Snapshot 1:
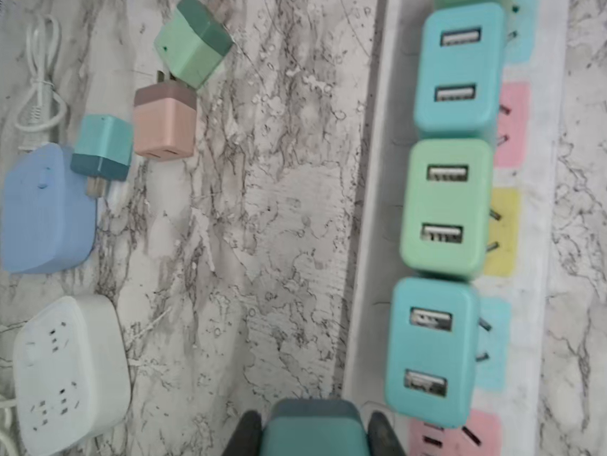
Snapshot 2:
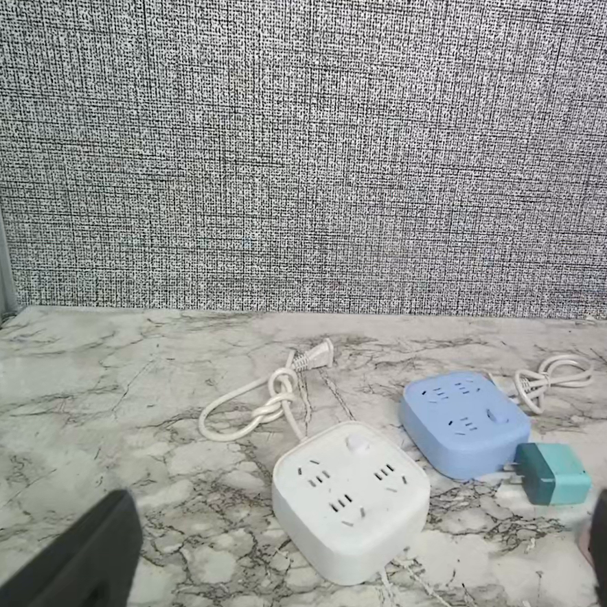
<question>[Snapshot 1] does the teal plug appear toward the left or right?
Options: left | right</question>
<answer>left</answer>
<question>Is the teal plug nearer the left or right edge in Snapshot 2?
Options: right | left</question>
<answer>right</answer>
